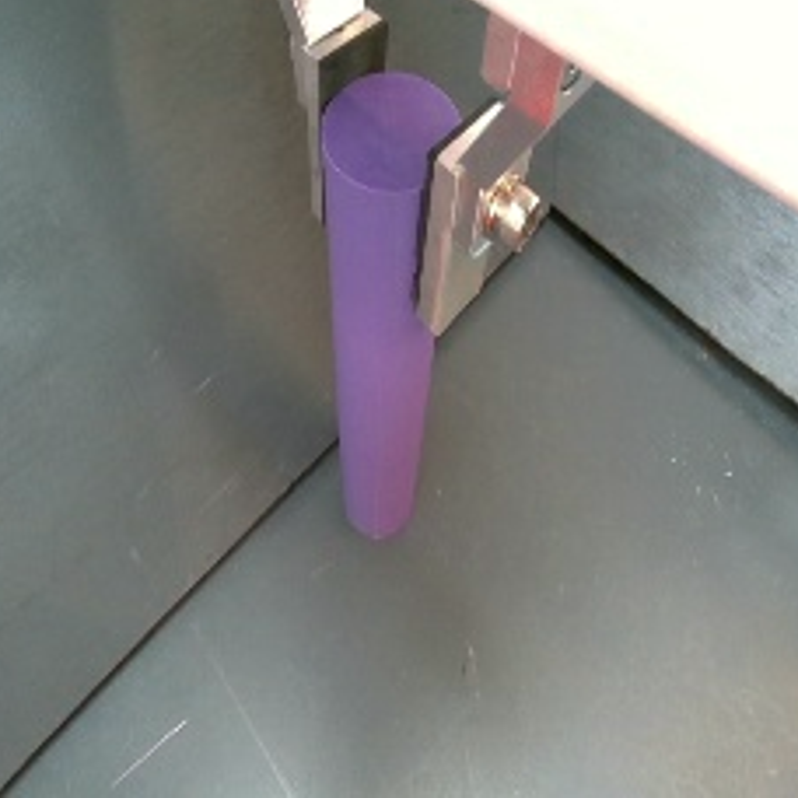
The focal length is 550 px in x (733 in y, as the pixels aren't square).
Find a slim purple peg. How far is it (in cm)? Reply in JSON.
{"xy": [383, 134], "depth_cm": 13.1}
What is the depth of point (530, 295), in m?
0.300
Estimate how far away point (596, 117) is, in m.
0.305
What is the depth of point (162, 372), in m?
0.211
